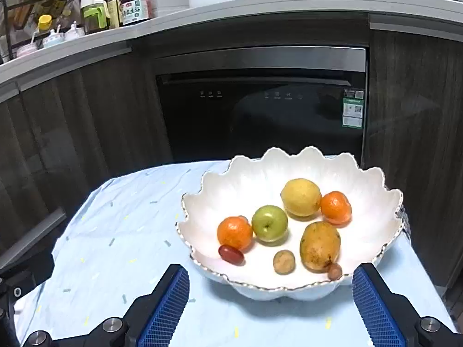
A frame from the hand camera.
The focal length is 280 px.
<question>Is the green apple at pixel (269, 222) less than 2.5 centimeters wide?</question>
<answer>no</answer>
<question>How do I get the dark red date at pixel (228, 253) to the location of the green apple at pixel (269, 222)? Answer in camera directions: left/right, up/down, forward/back. (in cm) A rough figure will do.</question>
<answer>5 centimeters right, 4 centimeters up and 2 centimeters forward</answer>
